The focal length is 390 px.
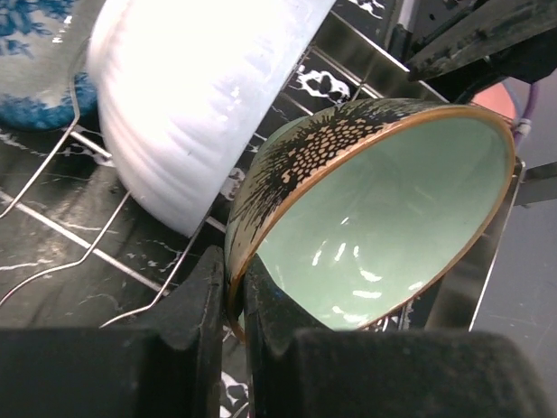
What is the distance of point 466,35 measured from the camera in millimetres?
98

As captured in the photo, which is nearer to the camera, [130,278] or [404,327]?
[130,278]

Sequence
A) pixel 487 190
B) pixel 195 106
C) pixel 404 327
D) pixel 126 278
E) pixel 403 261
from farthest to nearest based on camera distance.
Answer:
pixel 404 327 → pixel 126 278 → pixel 403 261 → pixel 487 190 → pixel 195 106

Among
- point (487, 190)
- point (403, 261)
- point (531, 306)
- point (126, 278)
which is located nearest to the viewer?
point (487, 190)

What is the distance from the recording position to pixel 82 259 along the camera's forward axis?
213 millimetres

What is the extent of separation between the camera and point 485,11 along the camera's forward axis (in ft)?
0.329

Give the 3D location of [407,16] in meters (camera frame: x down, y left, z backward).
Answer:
(-0.171, -0.114, -0.357)

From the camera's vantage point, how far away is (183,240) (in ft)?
0.782

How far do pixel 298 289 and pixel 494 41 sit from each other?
4.72 inches

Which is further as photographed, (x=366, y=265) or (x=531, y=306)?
(x=531, y=306)

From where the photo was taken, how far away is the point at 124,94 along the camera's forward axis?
0.390 feet

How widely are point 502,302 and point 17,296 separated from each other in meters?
0.355

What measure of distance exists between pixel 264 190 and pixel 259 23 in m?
0.047

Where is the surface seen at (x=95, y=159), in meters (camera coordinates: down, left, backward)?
(-0.030, 0.111, -0.226)

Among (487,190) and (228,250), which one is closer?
(228,250)

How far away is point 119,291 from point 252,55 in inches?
6.58

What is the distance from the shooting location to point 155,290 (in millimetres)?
227

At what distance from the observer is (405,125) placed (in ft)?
0.357

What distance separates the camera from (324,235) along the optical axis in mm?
183

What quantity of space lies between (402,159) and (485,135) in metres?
0.032

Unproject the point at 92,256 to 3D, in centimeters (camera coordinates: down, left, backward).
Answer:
(2.8, 10.7, -21.6)

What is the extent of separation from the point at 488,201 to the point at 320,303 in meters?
0.082

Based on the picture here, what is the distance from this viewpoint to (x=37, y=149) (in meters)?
0.214
